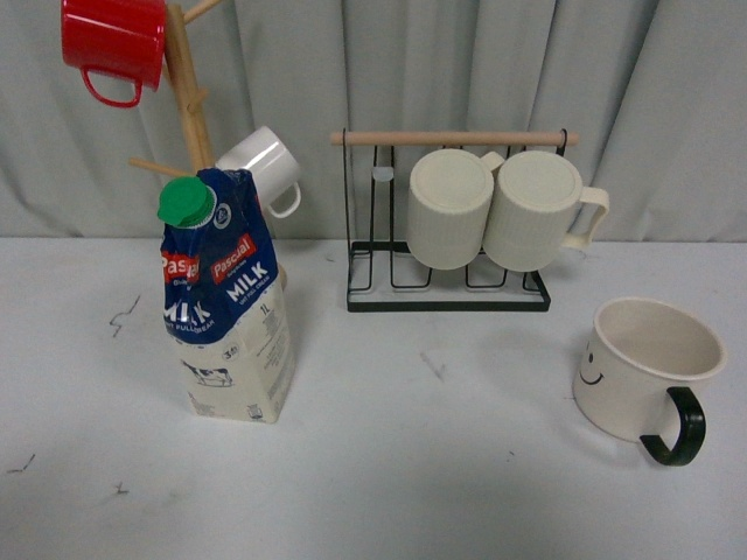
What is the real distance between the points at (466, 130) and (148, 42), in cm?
32.6
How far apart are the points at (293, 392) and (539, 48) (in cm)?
41.5
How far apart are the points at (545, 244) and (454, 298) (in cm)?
13.4
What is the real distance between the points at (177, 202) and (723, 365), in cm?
39.4
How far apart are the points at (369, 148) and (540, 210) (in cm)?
22.2
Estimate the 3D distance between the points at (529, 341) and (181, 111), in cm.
40.4
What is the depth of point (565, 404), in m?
0.427
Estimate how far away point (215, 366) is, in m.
0.322
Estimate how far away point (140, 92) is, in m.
0.387
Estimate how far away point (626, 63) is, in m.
0.487
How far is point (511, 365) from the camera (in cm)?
47.2
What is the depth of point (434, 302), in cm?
54.1
